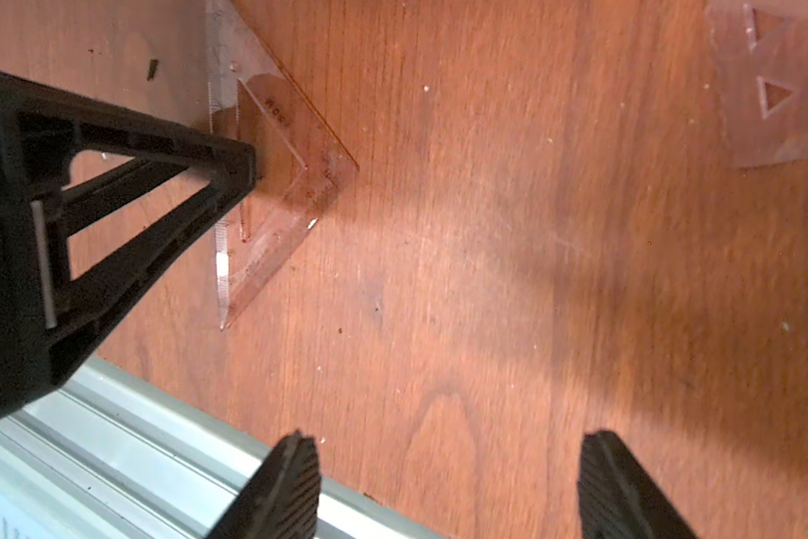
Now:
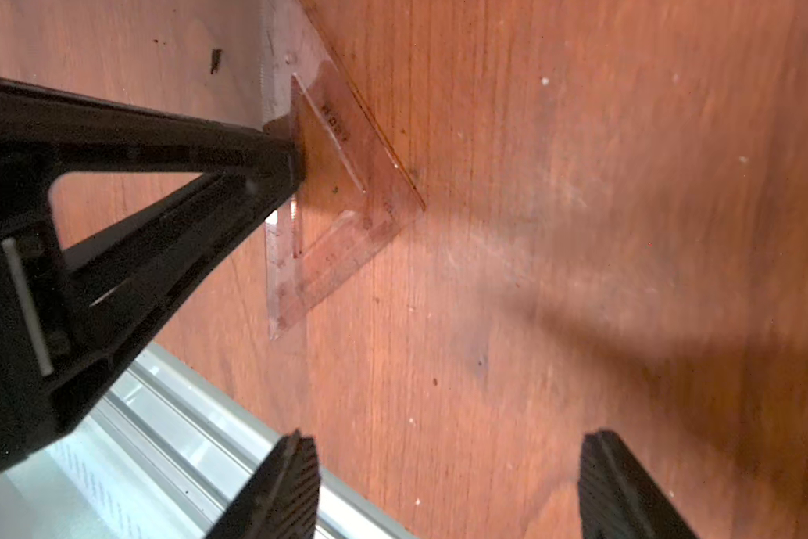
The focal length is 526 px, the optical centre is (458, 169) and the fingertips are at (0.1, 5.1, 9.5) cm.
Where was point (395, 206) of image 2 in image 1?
[333, 173]
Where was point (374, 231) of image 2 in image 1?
[313, 202]
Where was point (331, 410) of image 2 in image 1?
[247, 373]
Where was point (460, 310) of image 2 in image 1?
[362, 267]
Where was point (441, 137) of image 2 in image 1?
[350, 130]
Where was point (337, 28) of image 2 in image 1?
[272, 45]
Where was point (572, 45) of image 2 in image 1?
[444, 64]
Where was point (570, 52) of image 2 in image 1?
[443, 68]
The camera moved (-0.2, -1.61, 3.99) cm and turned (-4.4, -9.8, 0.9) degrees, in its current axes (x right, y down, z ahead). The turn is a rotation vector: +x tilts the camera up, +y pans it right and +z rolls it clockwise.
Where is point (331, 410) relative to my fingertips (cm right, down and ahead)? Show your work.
Match in image 1: (247, 373)
Lens distortion: small
With the camera's turn undone = (247, 373) rotated by (4.4, 9.8, -0.9) degrees = (352, 321)
Shift in y = 321 - 410 = -89 px
Pixels from centre = 321 - 169 = 152 px
Depth = (focal length * move down - pixels from centre * move ahead) / shift = (526 * (-1.61) - 152 * 3.99) / (-89) = (-846.86 - 606.48) / (-89) = -1453.34 / (-89) = 16.3 cm
Right of the camera: about -3.9 cm
Down from the camera: about 6.9 cm
Offset = (right, down, depth) - fingertips = (-3.9, 6.9, 16.3) - (0.1, 5.1, 9.5) = (-4.0, 1.8, 6.8) cm
Between the fingers? no
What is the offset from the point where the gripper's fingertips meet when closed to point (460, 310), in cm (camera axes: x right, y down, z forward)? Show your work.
Match in image 1: (362, 267)
Lens distortion: small
With the camera's turn undone = (362, 267) rotated by (4.4, 9.8, -0.9) degrees = (455, 225)
Shift in y = 225 - 310 = -85 px
Pixels from centre = 225 - 169 = 56 px
Depth = (focal length * move down - pixels from centre * move ahead) / shift = (526 * (-1.61) - 56 * 3.99) / (-85) = (-846.86 - 223.44) / (-85) = -1070.3 / (-85) = 12.6 cm
Right of the camera: about 0.1 cm
Down from the camera: about 3.1 cm
Offset = (right, down, depth) - fingertips = (0.1, 3.1, 12.6) - (0.1, 5.1, 9.5) = (0.0, -2.0, 3.1) cm
Between the fingers? no
